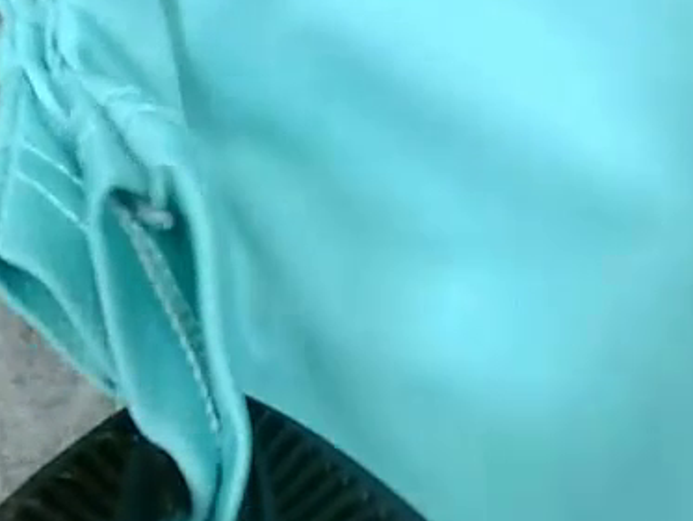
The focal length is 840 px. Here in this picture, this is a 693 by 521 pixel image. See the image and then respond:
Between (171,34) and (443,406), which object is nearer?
(171,34)

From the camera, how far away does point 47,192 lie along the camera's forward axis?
142 millimetres

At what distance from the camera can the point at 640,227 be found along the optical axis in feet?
0.509

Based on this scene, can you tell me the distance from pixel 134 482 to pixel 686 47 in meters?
0.110

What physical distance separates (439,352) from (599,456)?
4.0 centimetres

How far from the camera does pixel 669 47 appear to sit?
0.144 m

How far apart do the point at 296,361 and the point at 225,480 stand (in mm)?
41

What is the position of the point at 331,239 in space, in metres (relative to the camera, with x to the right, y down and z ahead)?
(-0.003, -0.004, 0.155)

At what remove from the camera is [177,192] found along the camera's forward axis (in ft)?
0.462

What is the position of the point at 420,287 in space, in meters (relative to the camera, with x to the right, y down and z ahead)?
(0.014, 0.005, 0.159)

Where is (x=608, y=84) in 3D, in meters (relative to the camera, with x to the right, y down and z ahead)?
(0.043, -0.029, 0.146)

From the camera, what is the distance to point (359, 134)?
14.8 cm

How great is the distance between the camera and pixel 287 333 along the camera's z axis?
15.8 cm

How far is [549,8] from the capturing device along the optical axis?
5.57 inches

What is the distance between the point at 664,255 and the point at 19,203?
11.4cm

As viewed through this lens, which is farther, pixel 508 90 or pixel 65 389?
pixel 65 389

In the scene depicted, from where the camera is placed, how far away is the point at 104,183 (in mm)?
138

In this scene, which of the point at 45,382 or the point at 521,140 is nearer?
the point at 521,140

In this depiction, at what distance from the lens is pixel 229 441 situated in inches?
4.86

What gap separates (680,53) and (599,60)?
0.013 meters

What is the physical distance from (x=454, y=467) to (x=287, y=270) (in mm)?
54
